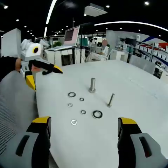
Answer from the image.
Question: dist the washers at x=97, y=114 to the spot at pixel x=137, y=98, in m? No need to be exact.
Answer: 0.24

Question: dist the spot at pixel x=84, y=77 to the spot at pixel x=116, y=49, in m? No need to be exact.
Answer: 4.34

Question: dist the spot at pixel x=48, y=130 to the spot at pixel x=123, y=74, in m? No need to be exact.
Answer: 0.64

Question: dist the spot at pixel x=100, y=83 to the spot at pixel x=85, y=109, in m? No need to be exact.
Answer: 0.20

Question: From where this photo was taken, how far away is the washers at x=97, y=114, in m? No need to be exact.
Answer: 0.23

